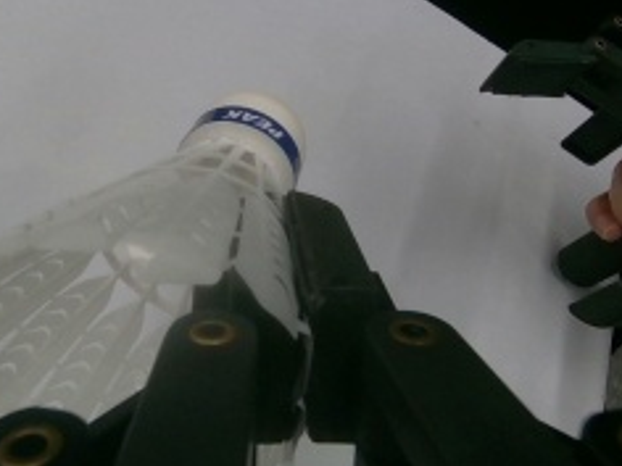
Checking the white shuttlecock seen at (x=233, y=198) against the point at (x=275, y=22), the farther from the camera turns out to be the point at (x=275, y=22).
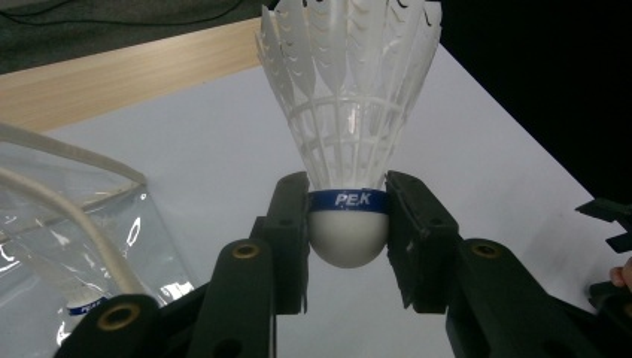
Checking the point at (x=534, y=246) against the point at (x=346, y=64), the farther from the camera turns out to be the point at (x=534, y=246).
